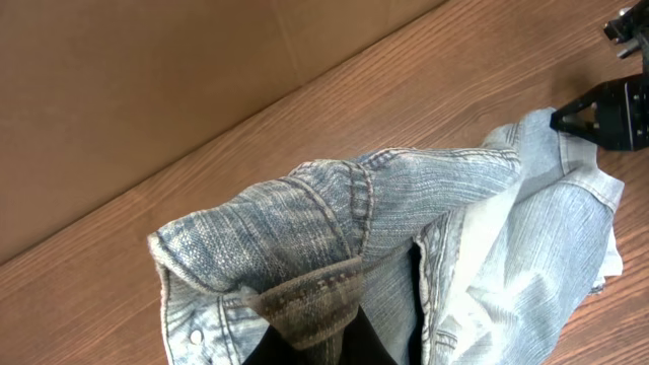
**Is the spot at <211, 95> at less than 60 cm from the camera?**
yes

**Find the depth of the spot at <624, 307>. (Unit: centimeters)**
Close to 35.1 cm.

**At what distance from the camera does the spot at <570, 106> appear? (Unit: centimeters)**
Maybe 34.8 cm.

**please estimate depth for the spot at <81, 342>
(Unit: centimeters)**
About 43.7 cm.

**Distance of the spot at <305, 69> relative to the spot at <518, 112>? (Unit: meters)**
~0.283 m

